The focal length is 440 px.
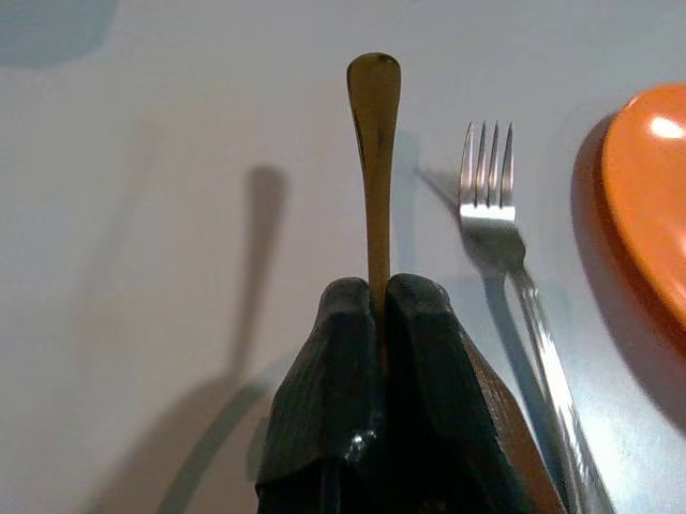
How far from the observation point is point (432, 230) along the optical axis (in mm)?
178

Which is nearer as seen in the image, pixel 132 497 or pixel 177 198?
pixel 132 497

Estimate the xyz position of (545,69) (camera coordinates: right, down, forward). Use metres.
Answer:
(0.123, -0.118, 0.269)

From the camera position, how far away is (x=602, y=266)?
0.592 feet

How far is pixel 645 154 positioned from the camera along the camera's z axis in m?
0.21

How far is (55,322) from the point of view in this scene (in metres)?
0.13

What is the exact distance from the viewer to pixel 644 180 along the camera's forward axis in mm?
201

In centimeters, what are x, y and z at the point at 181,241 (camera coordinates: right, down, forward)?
(-6.0, -0.6, 15.8)

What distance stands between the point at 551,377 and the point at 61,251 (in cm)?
17.3

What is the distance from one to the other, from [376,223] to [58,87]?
6.97 inches

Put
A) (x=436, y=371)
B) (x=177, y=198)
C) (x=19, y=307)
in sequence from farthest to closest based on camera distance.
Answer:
(x=177, y=198)
(x=19, y=307)
(x=436, y=371)

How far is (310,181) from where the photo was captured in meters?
0.18

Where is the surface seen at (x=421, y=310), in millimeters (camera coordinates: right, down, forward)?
(13, 9, 78)

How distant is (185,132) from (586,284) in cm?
18.0

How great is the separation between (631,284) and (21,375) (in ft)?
0.71

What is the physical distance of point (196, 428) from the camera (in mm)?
123

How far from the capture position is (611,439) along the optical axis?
14.0 centimetres

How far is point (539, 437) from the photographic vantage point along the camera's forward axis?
134mm

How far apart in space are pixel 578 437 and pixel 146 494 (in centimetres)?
12.8

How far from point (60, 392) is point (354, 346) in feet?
0.33

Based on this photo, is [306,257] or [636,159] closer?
[306,257]

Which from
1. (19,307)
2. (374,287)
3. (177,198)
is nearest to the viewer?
(374,287)

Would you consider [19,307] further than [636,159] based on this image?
No
